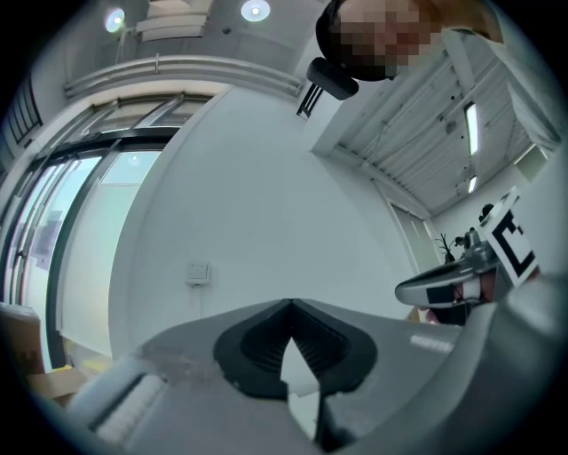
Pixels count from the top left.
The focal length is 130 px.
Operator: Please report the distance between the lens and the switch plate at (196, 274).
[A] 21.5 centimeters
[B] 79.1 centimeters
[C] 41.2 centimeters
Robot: [C]
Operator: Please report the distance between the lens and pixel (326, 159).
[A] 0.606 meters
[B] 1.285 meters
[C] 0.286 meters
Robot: [B]
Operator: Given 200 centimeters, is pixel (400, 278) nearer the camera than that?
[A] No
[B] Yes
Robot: [B]
